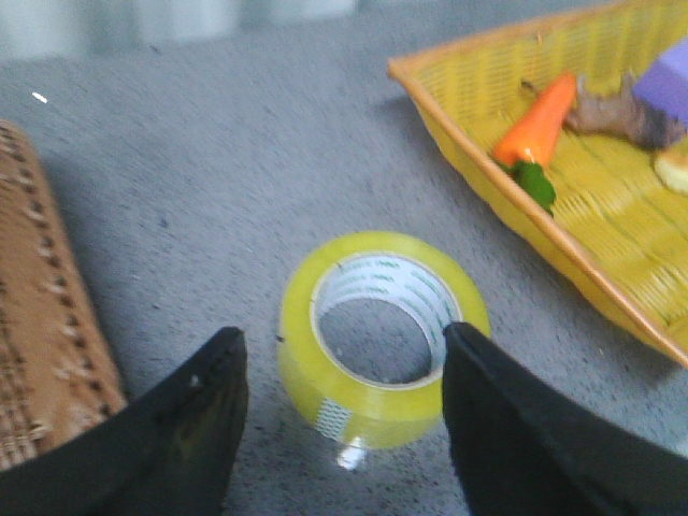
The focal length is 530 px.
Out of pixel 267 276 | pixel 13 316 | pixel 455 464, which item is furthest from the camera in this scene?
pixel 267 276

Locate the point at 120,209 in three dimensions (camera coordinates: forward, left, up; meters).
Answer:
(0.349, 0.147, 0.018)

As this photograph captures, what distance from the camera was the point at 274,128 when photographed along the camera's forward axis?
418mm

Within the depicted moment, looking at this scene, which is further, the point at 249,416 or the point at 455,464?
the point at 249,416

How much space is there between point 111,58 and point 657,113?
456mm

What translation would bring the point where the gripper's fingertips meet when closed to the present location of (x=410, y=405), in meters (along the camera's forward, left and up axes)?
(0.138, -0.032, -0.048)

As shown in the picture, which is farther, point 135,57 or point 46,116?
point 135,57

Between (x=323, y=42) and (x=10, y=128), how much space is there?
0.29 meters

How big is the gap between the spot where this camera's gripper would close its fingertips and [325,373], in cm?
14.6

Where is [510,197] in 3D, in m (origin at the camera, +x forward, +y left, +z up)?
(0.325, -0.101, 0.024)

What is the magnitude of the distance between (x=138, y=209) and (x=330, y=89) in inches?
7.72

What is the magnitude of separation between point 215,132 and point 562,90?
281mm

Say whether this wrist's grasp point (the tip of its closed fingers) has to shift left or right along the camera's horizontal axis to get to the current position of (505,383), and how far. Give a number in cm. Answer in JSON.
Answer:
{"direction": "right", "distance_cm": 2.7}

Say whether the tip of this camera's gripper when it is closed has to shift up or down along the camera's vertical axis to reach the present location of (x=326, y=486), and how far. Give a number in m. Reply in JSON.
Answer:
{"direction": "down", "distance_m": 0.093}

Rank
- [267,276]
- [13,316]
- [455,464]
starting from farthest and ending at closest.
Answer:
[267,276] → [13,316] → [455,464]

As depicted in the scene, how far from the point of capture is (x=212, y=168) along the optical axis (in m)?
0.38

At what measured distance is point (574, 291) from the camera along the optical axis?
36.4 cm

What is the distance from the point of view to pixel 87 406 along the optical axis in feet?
0.71

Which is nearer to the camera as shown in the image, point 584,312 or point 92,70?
point 584,312

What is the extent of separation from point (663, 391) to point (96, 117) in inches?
16.82

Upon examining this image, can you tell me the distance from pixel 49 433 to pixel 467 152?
10.80 inches

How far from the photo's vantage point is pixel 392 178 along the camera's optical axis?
0.40 m

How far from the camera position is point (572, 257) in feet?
0.99

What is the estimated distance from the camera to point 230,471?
101 mm

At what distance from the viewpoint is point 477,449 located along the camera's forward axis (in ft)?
0.31

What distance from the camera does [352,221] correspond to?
37.5 centimetres

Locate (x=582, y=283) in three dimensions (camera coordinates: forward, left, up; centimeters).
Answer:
(31.9, -14.2, -2.8)
